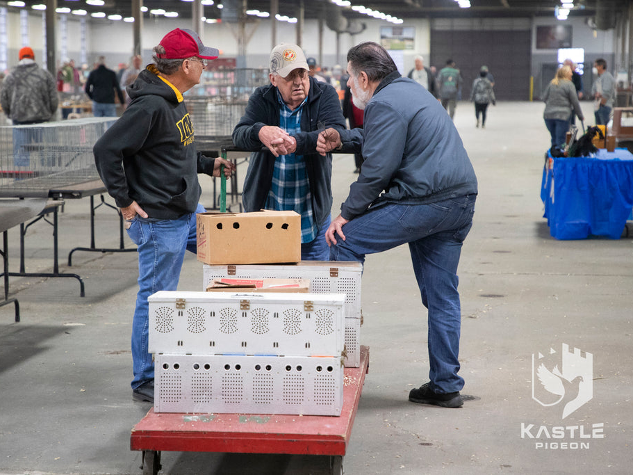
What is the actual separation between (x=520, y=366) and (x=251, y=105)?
2037mm

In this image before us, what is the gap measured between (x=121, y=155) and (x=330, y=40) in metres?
45.4

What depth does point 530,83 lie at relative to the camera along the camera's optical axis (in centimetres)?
4438

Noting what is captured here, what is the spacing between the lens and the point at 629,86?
24.3m

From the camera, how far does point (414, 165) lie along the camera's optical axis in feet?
11.7

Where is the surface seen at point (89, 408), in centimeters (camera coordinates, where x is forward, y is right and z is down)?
(400, -108, 82)

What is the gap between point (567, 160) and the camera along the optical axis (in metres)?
8.20

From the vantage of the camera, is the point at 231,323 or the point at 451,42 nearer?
the point at 231,323

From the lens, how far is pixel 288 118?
4.09 metres

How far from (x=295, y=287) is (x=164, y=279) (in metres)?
0.83

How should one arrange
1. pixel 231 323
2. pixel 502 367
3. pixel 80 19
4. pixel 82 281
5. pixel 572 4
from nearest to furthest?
pixel 231 323, pixel 502 367, pixel 82 281, pixel 572 4, pixel 80 19

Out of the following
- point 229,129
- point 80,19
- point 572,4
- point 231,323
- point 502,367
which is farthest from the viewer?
point 80,19

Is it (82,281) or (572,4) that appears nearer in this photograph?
(82,281)

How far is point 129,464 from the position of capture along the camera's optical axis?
11.0 ft

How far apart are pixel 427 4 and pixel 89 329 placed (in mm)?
37315

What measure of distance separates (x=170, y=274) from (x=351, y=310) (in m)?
0.85

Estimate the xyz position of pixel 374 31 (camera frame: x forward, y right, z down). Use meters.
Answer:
(45.88, 3.21, -11.32)

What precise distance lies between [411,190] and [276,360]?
100 cm

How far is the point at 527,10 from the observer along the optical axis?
40426mm

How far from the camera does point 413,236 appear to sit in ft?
11.9

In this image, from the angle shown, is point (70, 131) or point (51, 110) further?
point (51, 110)

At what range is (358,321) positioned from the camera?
146 inches

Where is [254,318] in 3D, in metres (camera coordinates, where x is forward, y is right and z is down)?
(2.99, -0.22, 0.29)
